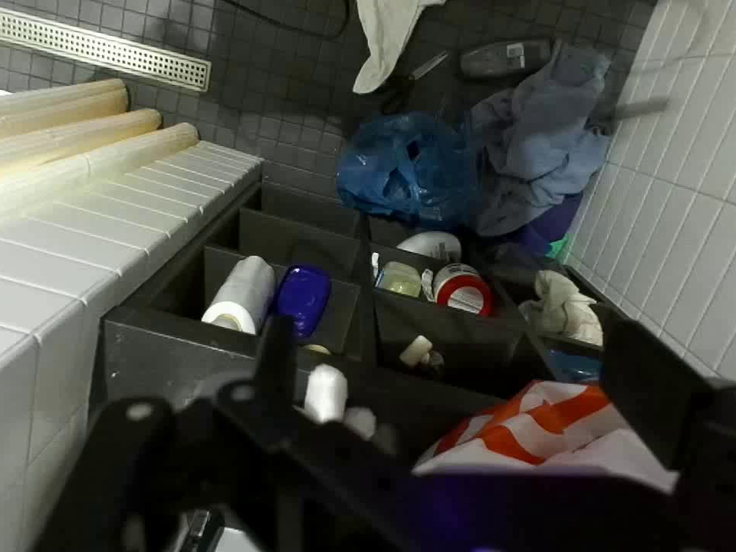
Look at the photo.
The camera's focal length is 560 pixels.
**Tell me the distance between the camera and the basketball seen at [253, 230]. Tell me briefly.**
This photo doesn't show any basketball.

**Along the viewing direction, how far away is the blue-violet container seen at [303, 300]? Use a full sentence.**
The camera's distance to the blue-violet container seen at [303, 300] comes out to 82.7 centimetres.

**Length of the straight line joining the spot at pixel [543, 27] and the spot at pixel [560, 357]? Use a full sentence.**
A straight line from the spot at pixel [543, 27] to the spot at pixel [560, 357] would be 89.5 centimetres long.

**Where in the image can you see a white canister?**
[244, 287]

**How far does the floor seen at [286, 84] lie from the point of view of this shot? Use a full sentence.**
From where the picture was taken, the floor seen at [286, 84] is about 137.4 centimetres away.

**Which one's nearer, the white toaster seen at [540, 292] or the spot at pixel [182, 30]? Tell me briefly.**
I can't find the white toaster in this picture.

